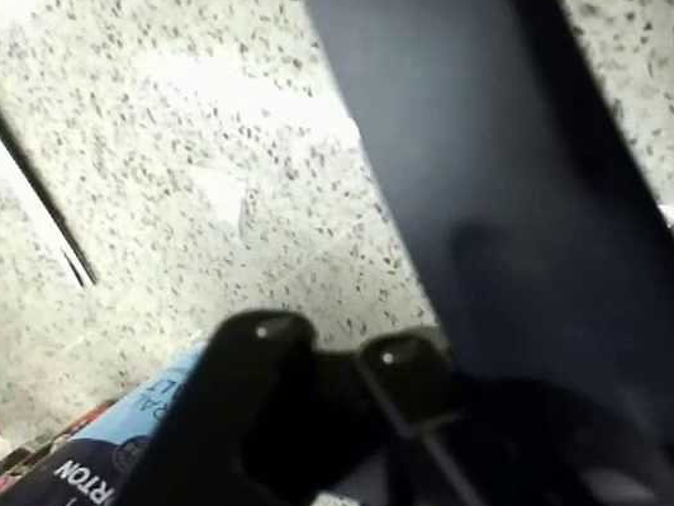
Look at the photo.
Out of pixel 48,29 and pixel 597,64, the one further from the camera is pixel 48,29.
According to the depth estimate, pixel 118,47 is 35.3 centimetres from the camera.
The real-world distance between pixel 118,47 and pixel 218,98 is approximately 4.9 centimetres.
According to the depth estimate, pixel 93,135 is 39.3 centimetres from the camera.
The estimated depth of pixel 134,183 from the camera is 39.1 centimetres.
